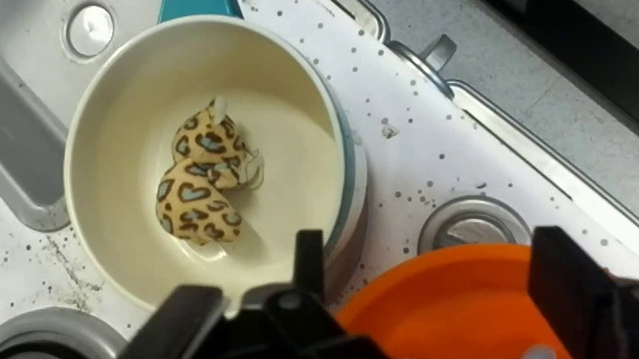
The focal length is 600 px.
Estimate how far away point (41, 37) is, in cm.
44.9
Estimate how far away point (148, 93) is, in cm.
27.6
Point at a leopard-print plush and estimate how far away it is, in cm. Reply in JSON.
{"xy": [214, 160], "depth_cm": 26.9}
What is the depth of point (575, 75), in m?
0.809
